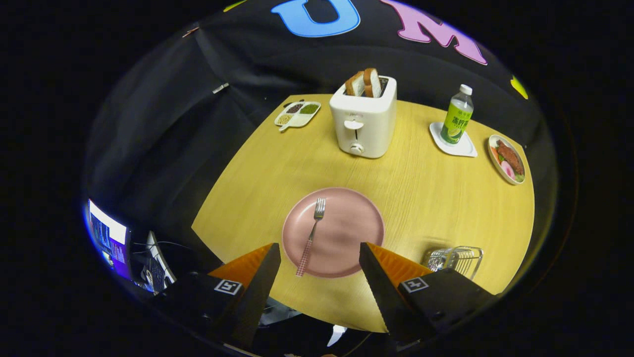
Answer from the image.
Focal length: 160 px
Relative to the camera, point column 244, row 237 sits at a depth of 0.35 m.
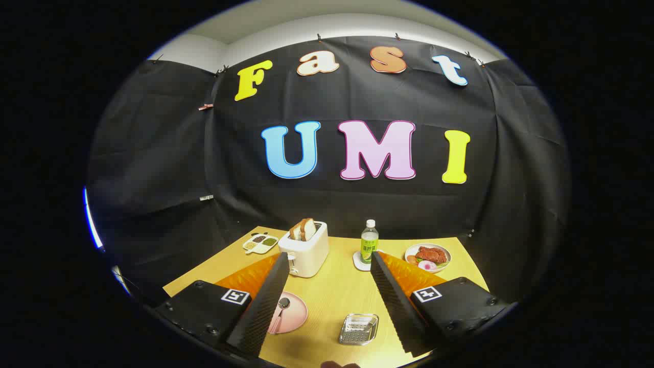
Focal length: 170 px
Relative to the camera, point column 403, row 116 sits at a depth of 0.67 m.
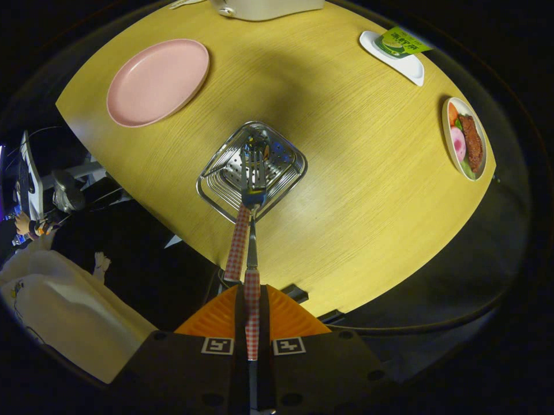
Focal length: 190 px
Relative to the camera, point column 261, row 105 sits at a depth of 0.22 m.
